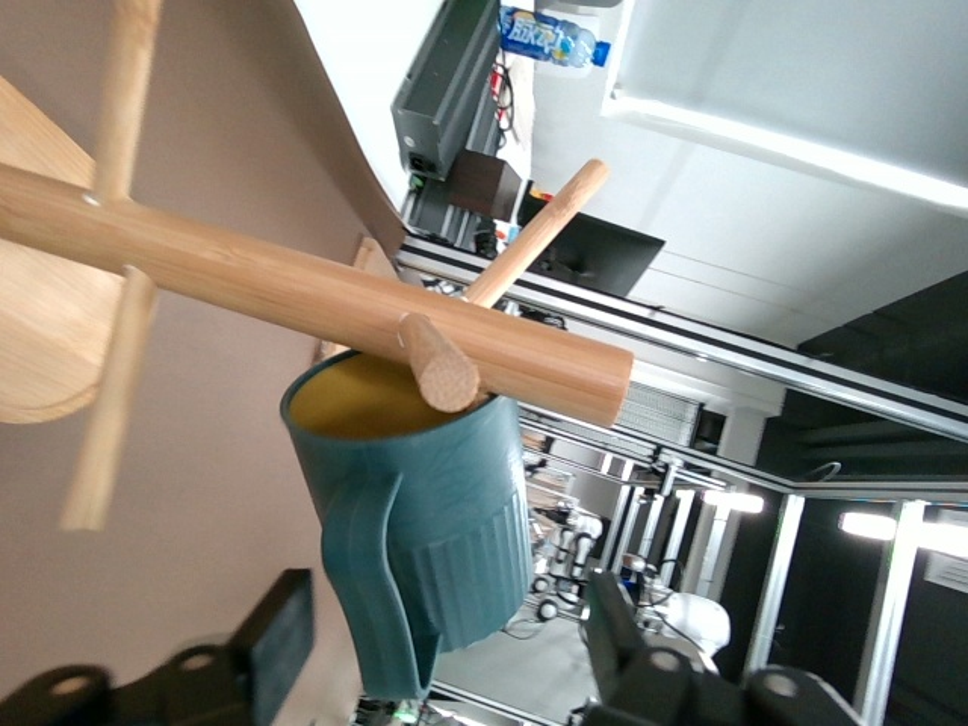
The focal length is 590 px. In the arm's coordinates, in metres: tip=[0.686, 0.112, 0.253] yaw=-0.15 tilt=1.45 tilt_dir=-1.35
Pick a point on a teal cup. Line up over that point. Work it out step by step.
Teal cup: pixel (415, 484)
Where the gripper would land: left of the picture
Error right in the picture ≈ 0.025 m
Error up in the picture ≈ 0.003 m
Picture right, in the arm's axes = (cos(yaw), sin(yaw)) = (cos(-0.15), sin(-0.15)) = (0.989, -0.149)
Picture up, in the arm's axes = (-sin(yaw), cos(yaw)) = (0.149, 0.989)
Move = error right * picture right + error up * picture up = 0.025 * (0.989, -0.149) + 0.003 * (0.149, 0.989) = (0.025, -0.001) m
New position = tip + move = (0.686, 0.112) + (0.025, -0.001) = (0.711, 0.111) m
Length of the move = sqrt(0.025^2 + (-0.001)^2) = 0.025 m
Lined up already (within 0.02 m)? 0.025 >= 0.02, so no
